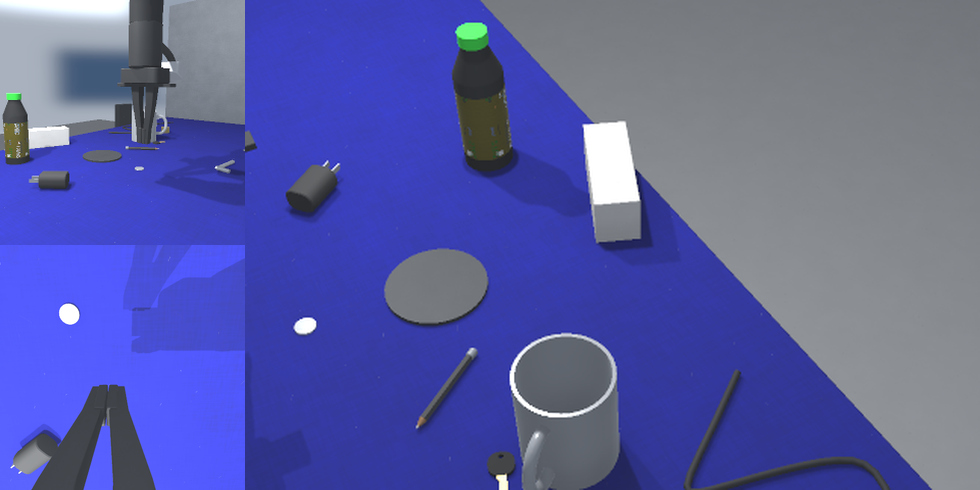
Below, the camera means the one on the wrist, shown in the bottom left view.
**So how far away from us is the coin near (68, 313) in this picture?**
18.3 centimeters

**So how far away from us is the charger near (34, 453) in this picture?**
22.0 centimeters

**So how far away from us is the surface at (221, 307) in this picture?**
18.2 centimeters

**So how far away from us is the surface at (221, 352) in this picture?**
19.9 centimeters

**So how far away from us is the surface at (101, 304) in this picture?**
18.1 centimeters

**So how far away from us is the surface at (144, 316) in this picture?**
18.5 centimeters

